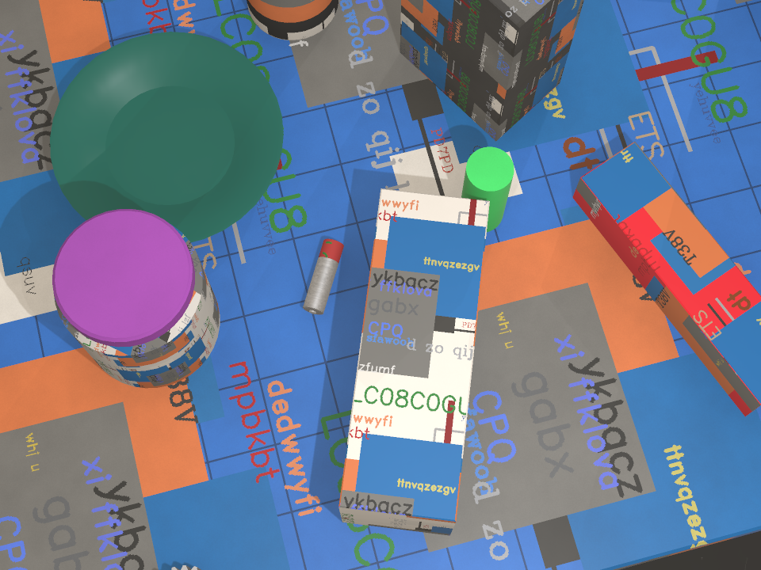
Prompt: Compute the depth of the jar at pixel <136, 298> in camera coordinates.
A: 1206mm B: 756mm C: 3066mm D: 1922mm
Response: B

Prompt: How far does the cylinder at pixel <489, 181> lie from the point of view of this shot?
A: 815mm B: 3737mm C: 8001mm D: 1745mm
Response: A

Prompt: What's the depth to the box at pixel <414, 363>?
A: 514mm B: 784mm C: 336mm
Response: B

Prompt: Please tell me whether the spot at pixel <140, 20> or the spot at pixel <372, 496> is farther from the camera.
A: the spot at pixel <140, 20> B: the spot at pixel <372, 496>
Response: A

Prompt: How far does the spot at pixel <388, 307> lie from the point of view of this shot?
A: 1187mm B: 795mm
Response: B

Prompt: What's the range from the camera to the battery at pixel <323, 276>?
A: 1698mm B: 863mm C: 3341mm D: 6572mm
Response: B

Prompt: depth of the spot at pixel <157, 264>
A: 211mm B: 401mm C: 762mm
Response: C

